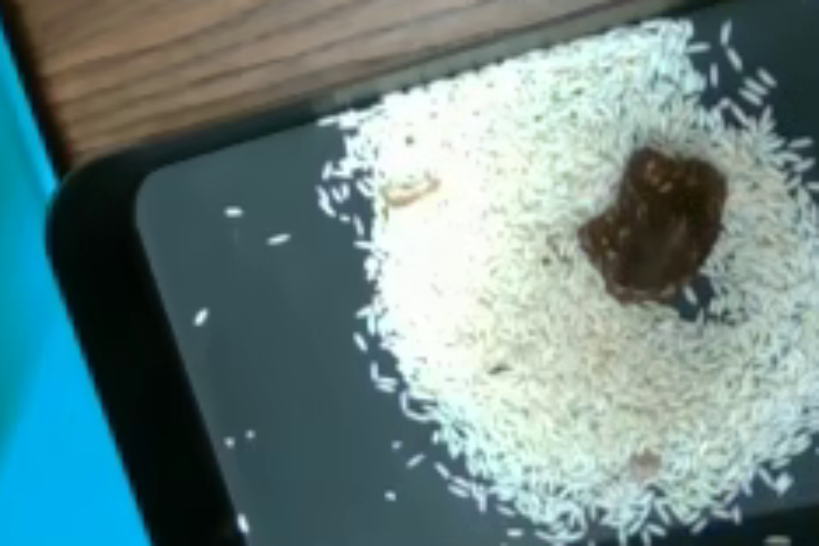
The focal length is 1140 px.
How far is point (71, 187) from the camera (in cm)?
32.4
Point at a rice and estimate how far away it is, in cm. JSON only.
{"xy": [708, 397], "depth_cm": 32.8}
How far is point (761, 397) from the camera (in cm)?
32.5
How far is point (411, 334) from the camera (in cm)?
34.3
